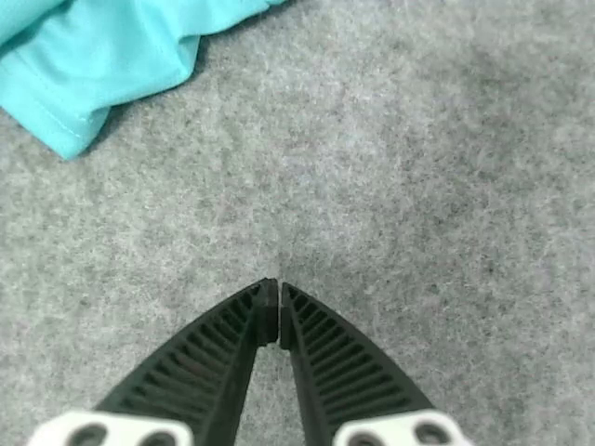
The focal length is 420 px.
The camera sees the spot at [193, 196] at a depth of 14 centimeters.
The camera sees the spot at [261, 204] at a depth of 14 centimeters.
The camera sees the spot at [49, 295] at a depth of 13 centimeters.
The camera sees the spot at [86, 283] at a depth of 13 centimeters.
The camera sees the spot at [574, 357] at a depth of 14 centimeters.
The camera sees the spot at [280, 41] at a depth of 14 centimeters.
The camera is separated from the spot at [321, 80] by 14 centimeters.
The distance separating the spot at [86, 283] and the spot at [280, 41] is roughly 10 centimeters.
